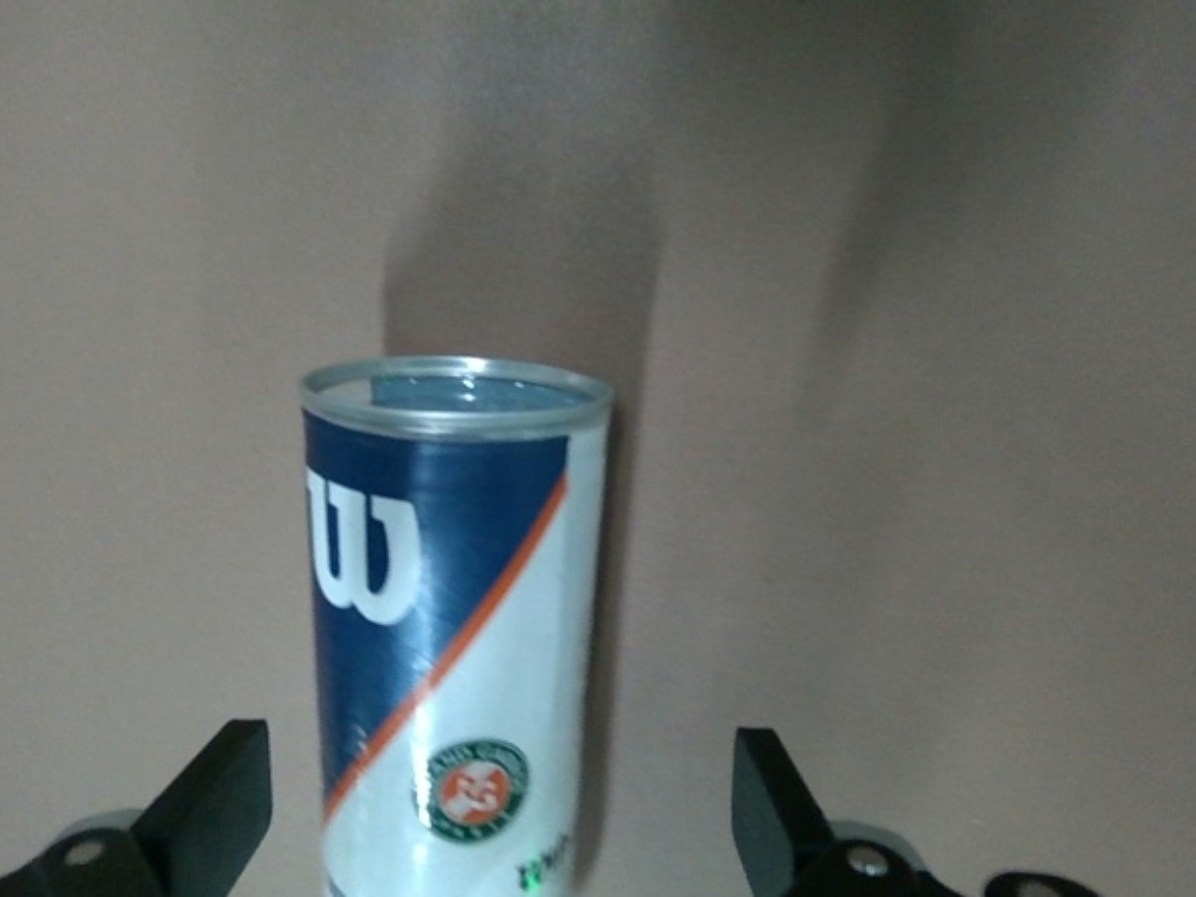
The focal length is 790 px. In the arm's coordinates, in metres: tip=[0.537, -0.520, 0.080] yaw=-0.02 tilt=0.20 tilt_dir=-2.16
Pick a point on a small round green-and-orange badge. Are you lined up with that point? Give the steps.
Small round green-and-orange badge: at (476, 792)
Where the gripper would land: (515, 721)
Offset right in the picture ≈ -0.010 m
Offset up in the picture ≈ -0.018 m
Picture right, in the arm's axes = (cos(yaw), sin(yaw)) = (cos(-0.02), sin(-0.02)) = (1.000, -0.020)
Picture up, in the arm's axes = (-sin(yaw), cos(yaw)) = (0.020, 1.000)
Move = offset right * picture right + offset up * picture up = -0.010 * (1.000, -0.020) + (-0.018) * (0.020, 1.000) = (-0.010, -0.018) m
Target = tip + move = (0.537, -0.520) + (-0.010, -0.018) = (0.527, -0.538) m
Distance to move = sqrt((-0.010)^2 + (-0.018)^2) = 0.021 m
Lined up (within 0.02 m)? 0.021 >= 0.02, so no
